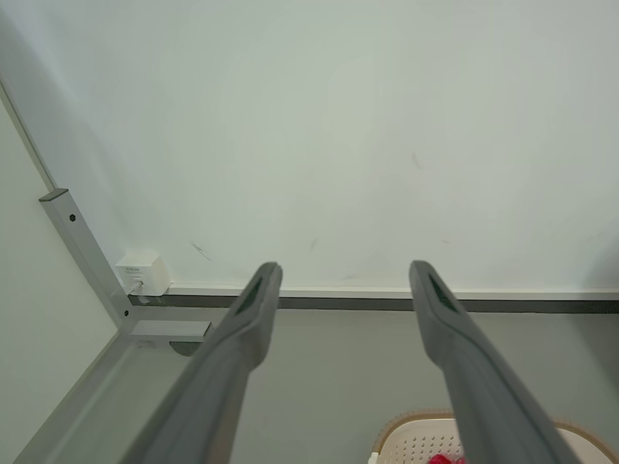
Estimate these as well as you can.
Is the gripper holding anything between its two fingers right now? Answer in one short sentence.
No, nothing is held between the fingers.
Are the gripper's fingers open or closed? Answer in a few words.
Open, with a gap between
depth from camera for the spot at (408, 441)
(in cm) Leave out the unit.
40
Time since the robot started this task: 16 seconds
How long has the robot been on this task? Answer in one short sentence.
It has been on this task for 16 seconds.
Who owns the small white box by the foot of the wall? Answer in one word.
Unknown
